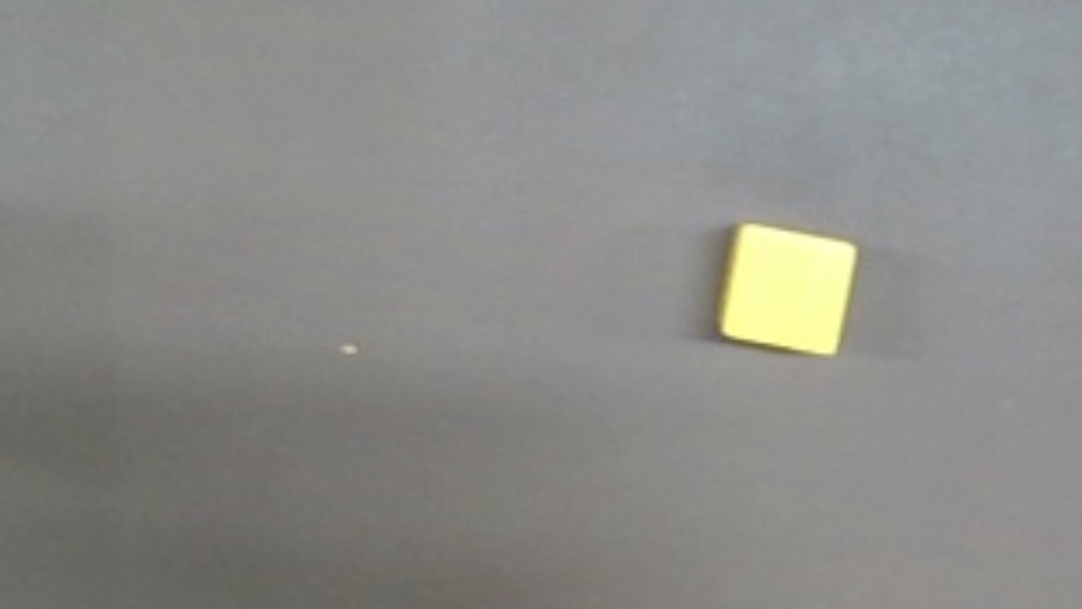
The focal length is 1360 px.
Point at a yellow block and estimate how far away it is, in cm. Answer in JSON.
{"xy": [789, 288], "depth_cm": 58.6}
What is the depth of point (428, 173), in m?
0.618
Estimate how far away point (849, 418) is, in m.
0.638
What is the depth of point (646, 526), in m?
0.645
